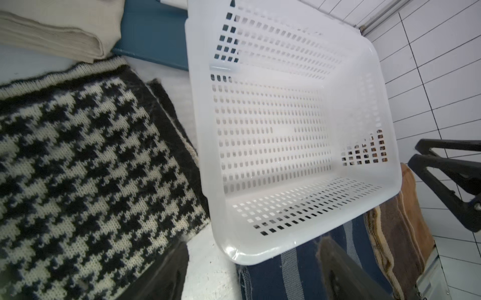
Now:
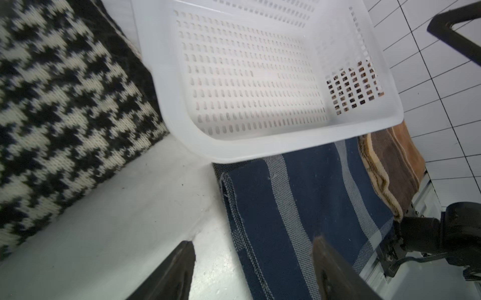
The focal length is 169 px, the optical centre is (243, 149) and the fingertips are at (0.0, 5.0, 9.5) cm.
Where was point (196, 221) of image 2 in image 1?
[217, 297]
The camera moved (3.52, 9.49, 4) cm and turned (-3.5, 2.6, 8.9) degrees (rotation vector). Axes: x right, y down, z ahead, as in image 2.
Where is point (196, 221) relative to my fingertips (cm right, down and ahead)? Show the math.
In image 1: (217, 297)
Lens distortion: small, but non-square pixels can throw off triangulation
Depth ≈ 18.6 cm
Right of the camera ≈ -5.2 cm
Down from the camera ≈ 7.5 cm
Offset = (right, down, depth) − fingertips = (-5.2, 7.5, 18.6) − (0.0, 5.0, 9.5) = (-5.2, 2.5, 9.1) cm
Is that point where the fingertips would close? no
